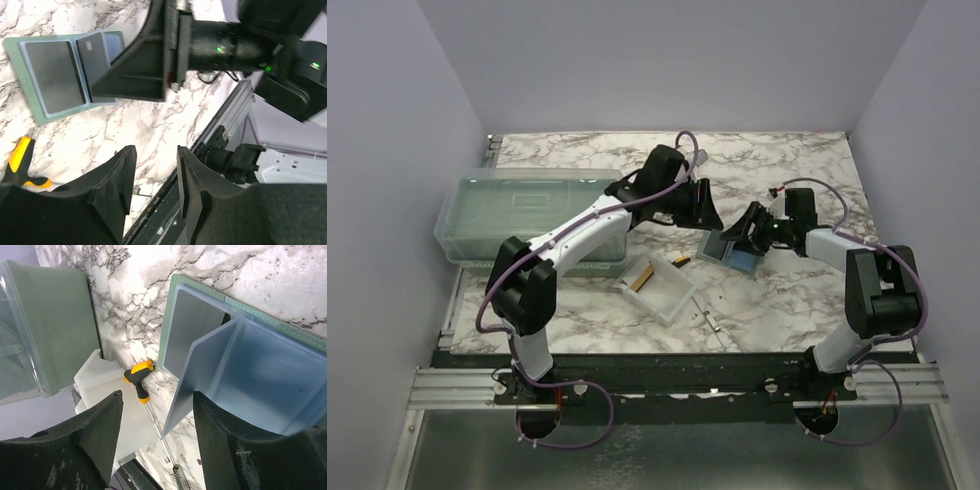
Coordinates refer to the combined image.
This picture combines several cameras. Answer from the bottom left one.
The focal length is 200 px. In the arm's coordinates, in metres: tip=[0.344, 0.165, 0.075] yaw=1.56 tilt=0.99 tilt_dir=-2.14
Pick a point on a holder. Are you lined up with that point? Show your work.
Holder: at (175, 303)
Going straight down, the gripper lands at: (212, 372)
Gap right in the picture ≈ -0.035 m
Gap up in the picture ≈ 0.060 m
Picture right, in the arm's axes = (cos(yaw), sin(yaw)) = (cos(1.56), sin(1.56)) = (0.011, 1.000)
Picture up, in the arm's axes = (-sin(yaw), cos(yaw)) = (-1.000, 0.011)
Move = gap right × picture right + gap up × picture up = -0.035 × (0.011, 1.000) + 0.060 × (-1.000, 0.011) = (-0.060, -0.034) m
Target = tip + move = (0.344, 0.165) + (-0.060, -0.034) = (0.284, 0.131) m
Length of the move = √((-0.060)² + (-0.034)²) = 0.069 m
Lined up (within 0.02 m)? 0.069 ≥ 0.02, so no
